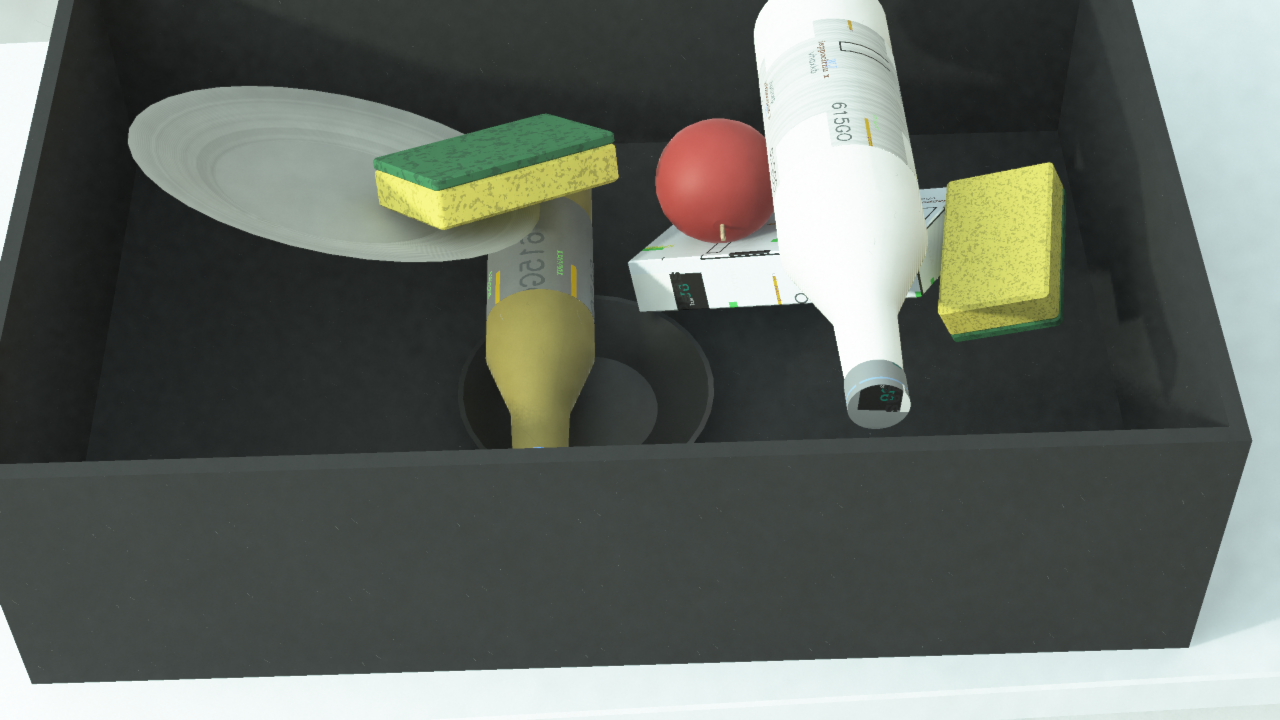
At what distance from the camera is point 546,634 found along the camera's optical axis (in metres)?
1.13

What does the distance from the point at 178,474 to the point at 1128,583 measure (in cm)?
46.8

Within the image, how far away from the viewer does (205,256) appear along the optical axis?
134.7cm

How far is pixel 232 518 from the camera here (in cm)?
104.9

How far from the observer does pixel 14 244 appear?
1.12 metres

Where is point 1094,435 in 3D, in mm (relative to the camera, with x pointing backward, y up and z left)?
(-1031, -35, -211)

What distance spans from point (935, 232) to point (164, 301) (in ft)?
1.51

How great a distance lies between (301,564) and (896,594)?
0.29m

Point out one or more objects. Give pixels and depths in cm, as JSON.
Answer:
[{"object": "sponge", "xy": [1003, 253], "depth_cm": 117.6}, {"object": "plate", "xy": [304, 171], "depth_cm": 123.8}]

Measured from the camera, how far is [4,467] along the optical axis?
1.03 meters

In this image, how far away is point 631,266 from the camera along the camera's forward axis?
4.135 ft

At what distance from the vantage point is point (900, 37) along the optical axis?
1349mm

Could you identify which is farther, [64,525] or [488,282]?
[488,282]

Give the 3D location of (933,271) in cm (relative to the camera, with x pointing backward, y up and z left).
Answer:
(-120.3, 4.8, -15.9)

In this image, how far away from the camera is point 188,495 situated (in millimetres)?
1035

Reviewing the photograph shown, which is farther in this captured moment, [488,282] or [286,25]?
[286,25]

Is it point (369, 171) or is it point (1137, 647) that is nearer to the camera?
point (1137, 647)

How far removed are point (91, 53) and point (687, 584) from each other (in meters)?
0.48
